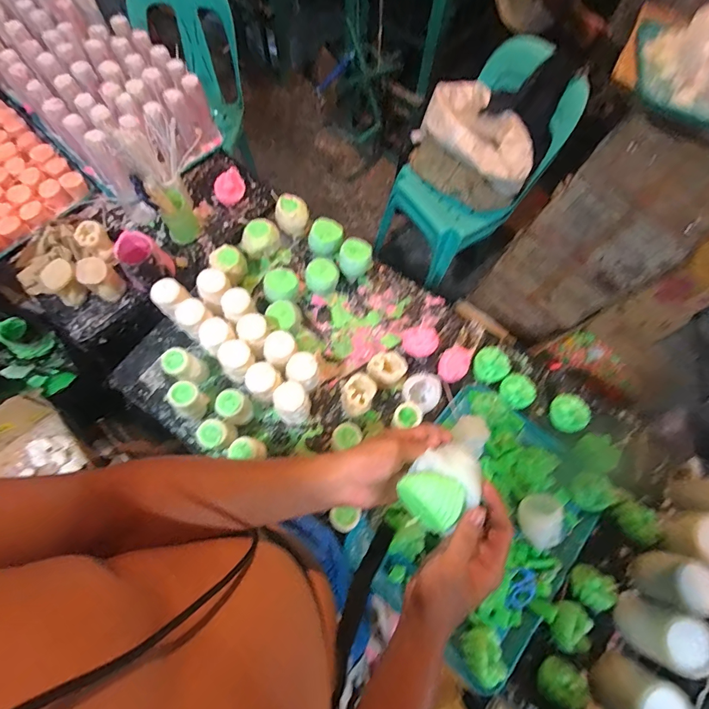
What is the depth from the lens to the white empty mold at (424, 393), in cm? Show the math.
Edge pixels: (406, 379), (439, 402)
Actual size across the view ≈ 8.2 cm
Size in the image = √((439 - 406)² + (402 - 379)²) = 40 px
Focal length ≈ 380 px
Distance from the camera = focal length × actual size / size in the image = 380 × 8.2 / 40 = 77.9 cm
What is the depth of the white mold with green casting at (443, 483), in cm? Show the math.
Edge pixels: (412, 517), (474, 456)
Actual size across the view ≈ 9.1 cm
Size in the image = √((474 - 412)² + (517 - 456)²) = 87 px
Distance from the camera = focal length × actual size / size in the image = 380 × 9.1 / 87 = 39.7 cm
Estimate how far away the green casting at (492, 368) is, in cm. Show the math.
Edge pixels: (472, 366), (511, 366)
Actual size across the view ≈ 8.3 cm
Size in the image = 511 - 472 = 39 px
Distance from the camera = focal length × actual size / size in the image = 380 × 8.3 / 39 = 80.9 cm
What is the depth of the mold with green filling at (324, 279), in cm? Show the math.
Edge pixels: (322, 257), (322, 296)
Actual size across the view ≈ 8.6 cm
Size in the image = 296 - 257 = 39 px
Distance from the camera = focal length × actual size / size in the image = 380 × 8.6 / 39 = 83.8 cm
